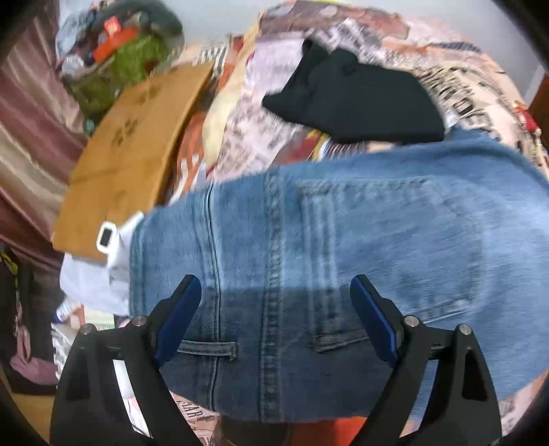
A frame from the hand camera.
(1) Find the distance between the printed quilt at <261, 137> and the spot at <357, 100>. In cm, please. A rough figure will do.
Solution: About 17 centimeters.
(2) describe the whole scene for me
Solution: The camera looks down at a bed-like surface with a busy printed cover, where a piece of blue denim clothing is spread out across the middle and right. A folded black cloth lies beyond it and a brown board sits to the left, next to a small white object. Two dark gripper fingers reach in from the bottom over the denim, and there's shiny fabric and assorted clutter along the left side.
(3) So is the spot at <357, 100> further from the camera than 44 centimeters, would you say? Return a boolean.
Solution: False
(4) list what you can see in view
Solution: Blue denim, a folded black cloth, a brown wooden-looking board, a small white object with a dark face, a patterned bed cover, shiny mauve-brown fabric, some clutter at the top left and the two gripper fingers.
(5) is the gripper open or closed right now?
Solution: It's open, with a wide gap between the two dark fingers.
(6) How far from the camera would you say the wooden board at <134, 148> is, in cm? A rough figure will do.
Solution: About 31 centimeters.
